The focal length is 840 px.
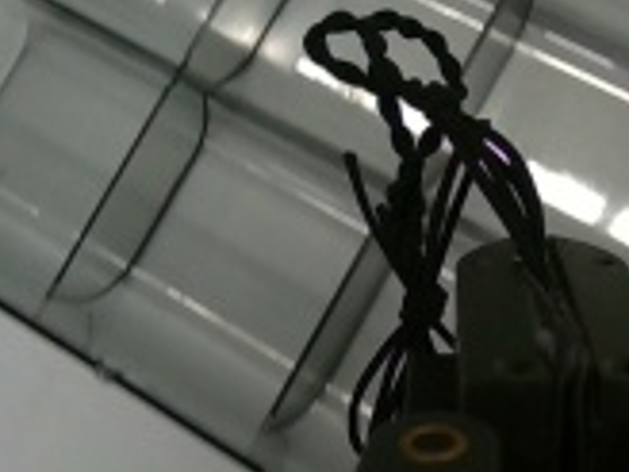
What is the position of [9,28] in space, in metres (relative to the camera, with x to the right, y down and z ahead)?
(-0.079, -0.055, 0.241)

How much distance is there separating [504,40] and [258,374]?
0.327 feet

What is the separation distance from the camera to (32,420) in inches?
8.83

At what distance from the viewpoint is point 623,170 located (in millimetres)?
184

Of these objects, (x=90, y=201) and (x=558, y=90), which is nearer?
(x=558, y=90)

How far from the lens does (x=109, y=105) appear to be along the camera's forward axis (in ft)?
0.759

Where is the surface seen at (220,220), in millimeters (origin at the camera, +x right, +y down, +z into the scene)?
(-22, -4, 215)

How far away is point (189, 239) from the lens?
21.7 cm

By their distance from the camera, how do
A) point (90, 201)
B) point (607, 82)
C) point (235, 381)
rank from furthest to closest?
point (90, 201), point (235, 381), point (607, 82)

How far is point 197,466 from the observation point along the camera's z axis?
0.209 m

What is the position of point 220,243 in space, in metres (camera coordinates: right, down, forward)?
(-0.022, 0.002, 0.214)

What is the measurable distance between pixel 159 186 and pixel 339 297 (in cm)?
5.9

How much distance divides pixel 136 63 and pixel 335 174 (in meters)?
0.064

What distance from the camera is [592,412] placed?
0.074 metres

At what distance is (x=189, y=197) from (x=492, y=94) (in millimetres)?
80

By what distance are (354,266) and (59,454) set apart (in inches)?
3.55

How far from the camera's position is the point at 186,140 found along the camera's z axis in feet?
0.721

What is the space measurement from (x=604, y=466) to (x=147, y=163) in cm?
16.8

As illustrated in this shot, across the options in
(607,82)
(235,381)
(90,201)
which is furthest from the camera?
(90,201)

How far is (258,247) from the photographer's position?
21.1cm

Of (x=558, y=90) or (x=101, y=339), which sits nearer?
(x=558, y=90)

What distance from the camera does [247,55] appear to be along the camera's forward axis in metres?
0.218

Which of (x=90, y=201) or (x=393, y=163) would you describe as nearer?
(x=393, y=163)
